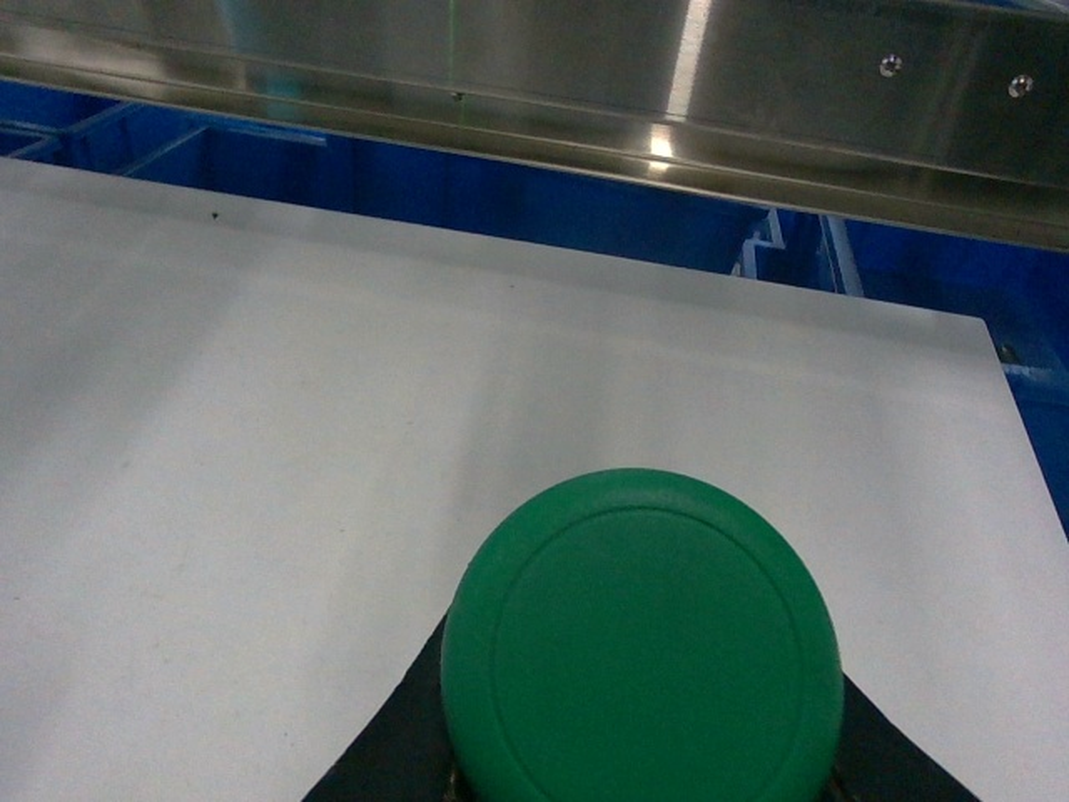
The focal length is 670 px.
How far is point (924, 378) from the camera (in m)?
0.391
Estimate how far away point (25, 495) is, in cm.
30.0
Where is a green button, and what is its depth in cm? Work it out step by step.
Location: (643, 645)
Endpoints: (445, 635), (834, 635)
Size in pixels = 834 - 445 = 389 px
True size: about 3.8 cm
Depth = focal length * true size / size in pixels = 670 * 3.8 / 389 = 6.5 cm
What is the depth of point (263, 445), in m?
0.325
